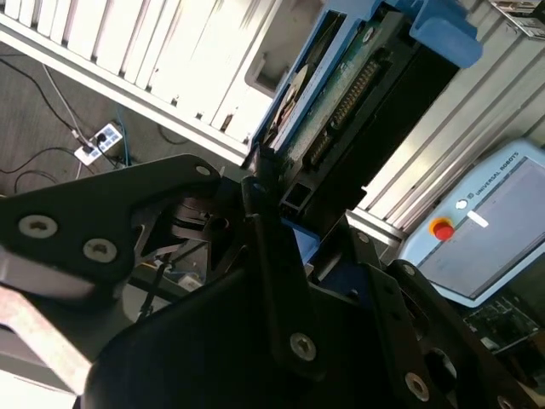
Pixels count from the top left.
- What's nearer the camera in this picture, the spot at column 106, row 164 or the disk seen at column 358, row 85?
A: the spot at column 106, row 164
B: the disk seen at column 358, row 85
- B
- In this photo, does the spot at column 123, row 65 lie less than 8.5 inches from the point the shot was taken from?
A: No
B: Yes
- A
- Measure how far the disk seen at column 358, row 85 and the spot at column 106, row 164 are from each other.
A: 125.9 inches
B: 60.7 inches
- B
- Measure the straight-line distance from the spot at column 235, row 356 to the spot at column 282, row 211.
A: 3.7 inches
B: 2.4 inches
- B
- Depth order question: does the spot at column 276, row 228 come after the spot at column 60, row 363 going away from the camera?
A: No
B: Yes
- B
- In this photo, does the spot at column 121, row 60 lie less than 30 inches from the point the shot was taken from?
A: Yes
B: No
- A
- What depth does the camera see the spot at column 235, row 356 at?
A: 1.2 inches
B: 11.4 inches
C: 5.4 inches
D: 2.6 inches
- D
